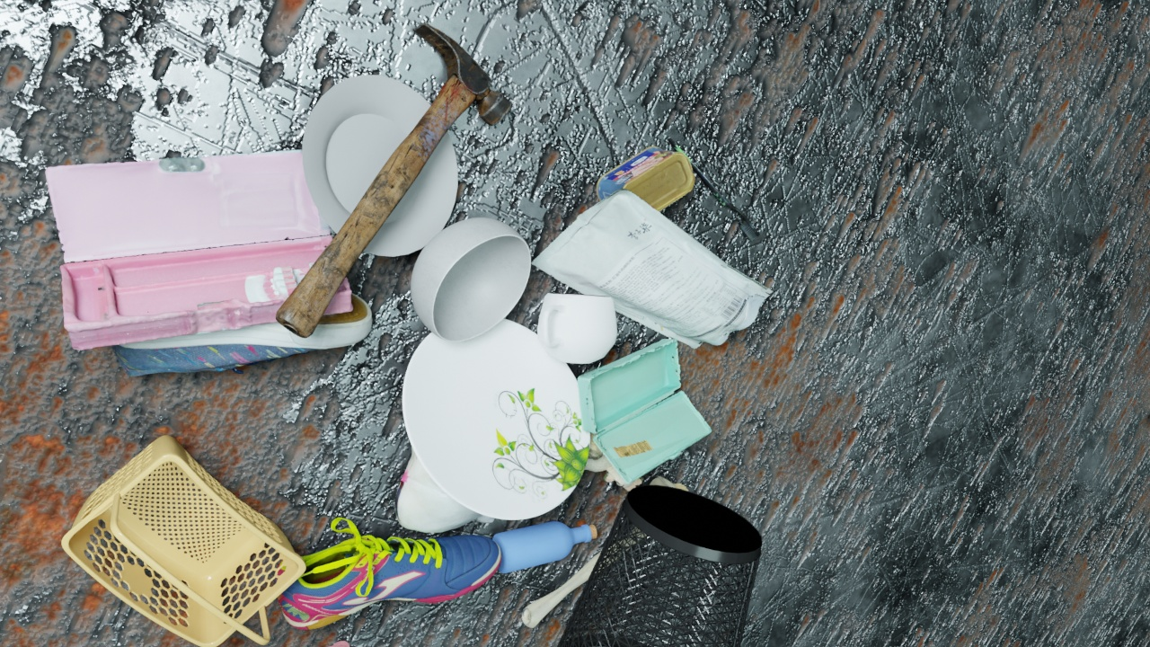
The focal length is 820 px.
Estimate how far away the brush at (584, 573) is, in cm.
106.8
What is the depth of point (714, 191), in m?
1.001
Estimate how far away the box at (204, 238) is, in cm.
74.5
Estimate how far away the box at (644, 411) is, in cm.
97.5
